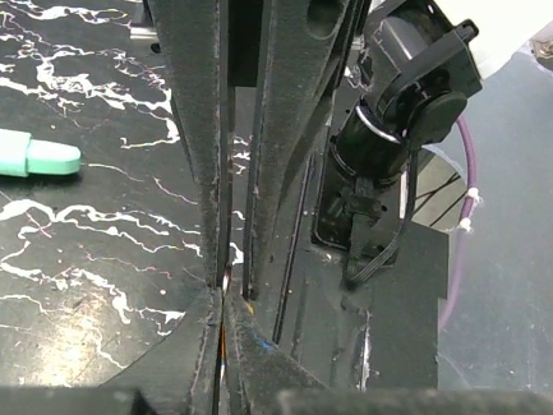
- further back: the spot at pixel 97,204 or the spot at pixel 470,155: the spot at pixel 470,155
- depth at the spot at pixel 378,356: 35.7 cm
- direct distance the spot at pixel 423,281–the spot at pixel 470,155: 14.6 cm
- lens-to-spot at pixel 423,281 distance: 40.6 cm
